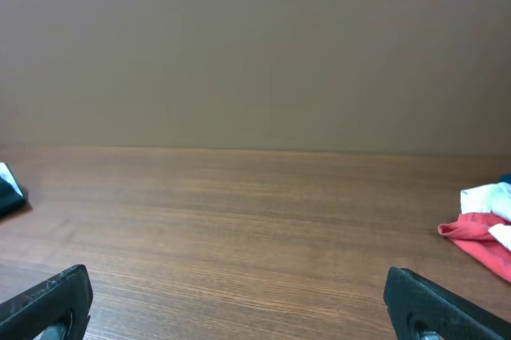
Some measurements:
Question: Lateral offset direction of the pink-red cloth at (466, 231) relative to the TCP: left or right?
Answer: right

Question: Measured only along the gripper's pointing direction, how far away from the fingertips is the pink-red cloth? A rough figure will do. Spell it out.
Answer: twenty-two centimetres

